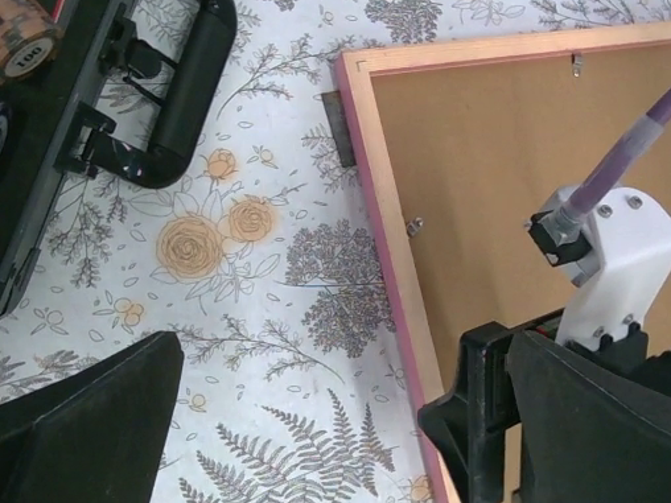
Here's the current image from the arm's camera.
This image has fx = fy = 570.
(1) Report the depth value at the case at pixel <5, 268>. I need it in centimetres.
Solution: That's 27.4 cm.
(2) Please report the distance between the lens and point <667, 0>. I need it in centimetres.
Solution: It's roughly 48.5 cm from the lens.
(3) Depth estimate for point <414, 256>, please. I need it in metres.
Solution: It's roughly 0.386 m from the lens.
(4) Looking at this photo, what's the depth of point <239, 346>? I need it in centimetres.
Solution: I'd estimate 35.3 cm.
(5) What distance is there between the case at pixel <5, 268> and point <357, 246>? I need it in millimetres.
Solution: That's roughly 203 mm.
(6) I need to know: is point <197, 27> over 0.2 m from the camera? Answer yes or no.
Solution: yes
